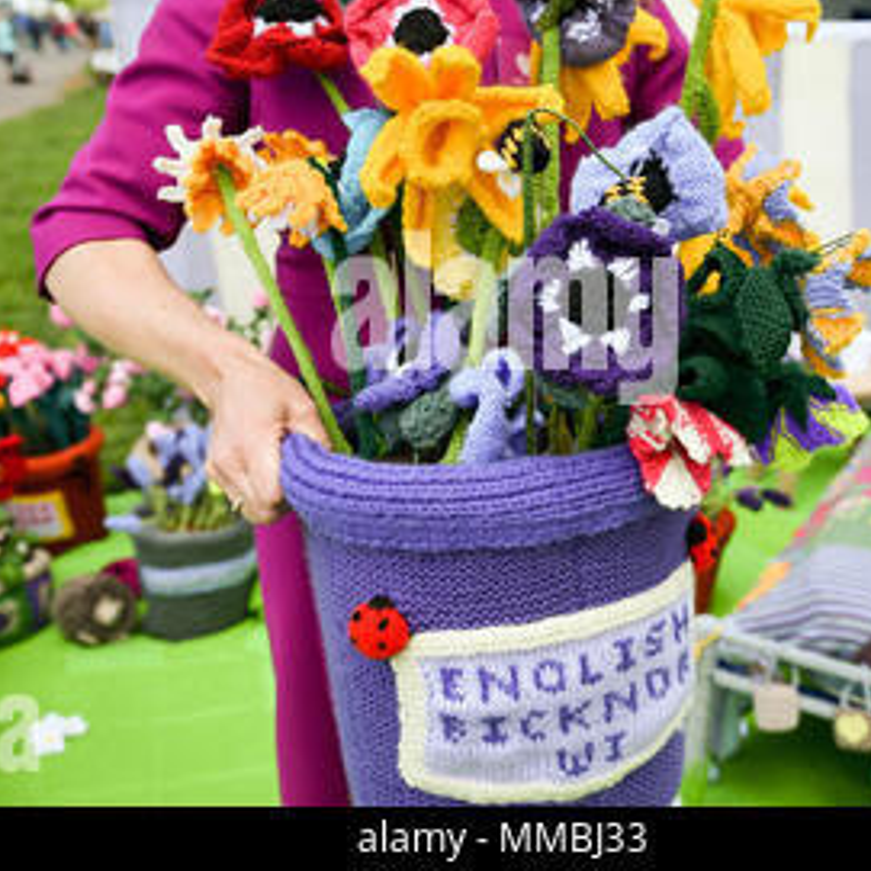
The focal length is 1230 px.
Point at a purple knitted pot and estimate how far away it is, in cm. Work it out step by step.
Location: (502, 628)
Opposite edges: (284, 486), (682, 744)
Size in pixels = sqrt((682 - 284)**2 + (744 - 486)**2) = 474 px
Real size ~ 30.2 cm
Distance = focal length * real size / size in pixels = 1230 * 30.2 / 474 = 78.4 cm
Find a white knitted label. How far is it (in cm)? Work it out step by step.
Location: (547, 699)
Opposite edges: (400, 747), (689, 654)
Size in pixels = sqrt((689 - 400)**2 + (747 - 654)**2) = 304 px
Real size ~ 19.7 cm
Distance = focal length * real size / size in pixels = 1230 * 19.7 / 304 = 79.7 cm
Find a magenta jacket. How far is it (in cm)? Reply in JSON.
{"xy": [271, 104], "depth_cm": 101.1}
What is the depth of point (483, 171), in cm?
73.6
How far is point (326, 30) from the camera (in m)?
0.823
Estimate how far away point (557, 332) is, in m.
0.697
